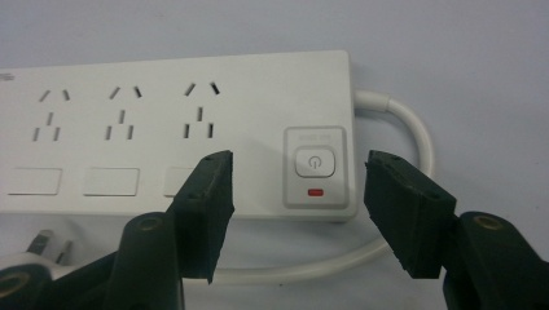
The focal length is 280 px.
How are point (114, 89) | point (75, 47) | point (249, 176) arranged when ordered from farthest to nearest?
1. point (75, 47)
2. point (114, 89)
3. point (249, 176)

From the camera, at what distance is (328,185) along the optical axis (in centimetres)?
12.3

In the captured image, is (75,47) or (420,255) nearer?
(420,255)

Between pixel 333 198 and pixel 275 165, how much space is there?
0.030 meters

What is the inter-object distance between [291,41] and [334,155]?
0.085 meters

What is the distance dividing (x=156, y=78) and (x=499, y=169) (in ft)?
0.601

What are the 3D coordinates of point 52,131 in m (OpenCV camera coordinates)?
(-0.121, -0.013, 0.152)

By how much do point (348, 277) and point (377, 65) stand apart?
11.7 cm

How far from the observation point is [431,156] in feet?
0.451

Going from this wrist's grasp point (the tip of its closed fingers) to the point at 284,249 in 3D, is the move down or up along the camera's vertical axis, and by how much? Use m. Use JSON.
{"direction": "down", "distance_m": 0.040}

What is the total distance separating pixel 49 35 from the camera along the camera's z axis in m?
0.201

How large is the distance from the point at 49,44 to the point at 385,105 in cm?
23.0

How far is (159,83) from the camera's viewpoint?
0.491ft

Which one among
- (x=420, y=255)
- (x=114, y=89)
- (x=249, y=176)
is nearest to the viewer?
(x=420, y=255)

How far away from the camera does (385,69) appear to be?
16.0cm

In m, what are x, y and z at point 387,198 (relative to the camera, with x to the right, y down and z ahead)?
(0.035, 0.013, 0.085)

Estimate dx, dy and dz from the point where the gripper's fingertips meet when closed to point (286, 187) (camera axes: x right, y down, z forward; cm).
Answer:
(-0.3, 0.6, 1.4)

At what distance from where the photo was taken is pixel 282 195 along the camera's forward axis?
0.126m

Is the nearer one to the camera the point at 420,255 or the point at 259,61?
the point at 420,255

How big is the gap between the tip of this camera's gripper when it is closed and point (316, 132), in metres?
0.028

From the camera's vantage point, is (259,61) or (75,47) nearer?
(259,61)

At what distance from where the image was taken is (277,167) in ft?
0.425

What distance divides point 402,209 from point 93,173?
0.467 feet

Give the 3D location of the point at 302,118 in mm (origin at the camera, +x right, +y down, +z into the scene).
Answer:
(14, -18, 133)

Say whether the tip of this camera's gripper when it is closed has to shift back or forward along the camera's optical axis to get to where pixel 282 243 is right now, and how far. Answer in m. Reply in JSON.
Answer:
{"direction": "forward", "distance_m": 0.033}

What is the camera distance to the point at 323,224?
0.144 metres

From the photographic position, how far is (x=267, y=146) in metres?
0.132
